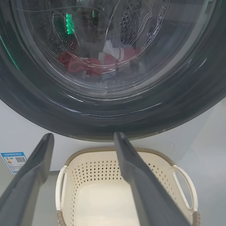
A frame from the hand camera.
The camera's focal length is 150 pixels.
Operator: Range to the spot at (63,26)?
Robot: approx. 28.9 centimetres
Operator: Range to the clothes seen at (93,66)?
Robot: approx. 34.8 centimetres
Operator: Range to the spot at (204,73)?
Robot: approx. 28.1 centimetres
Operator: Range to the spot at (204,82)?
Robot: approx. 28.7 centimetres
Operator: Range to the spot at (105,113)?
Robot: approx. 29.7 centimetres
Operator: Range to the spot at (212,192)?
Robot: approx. 48.8 centimetres
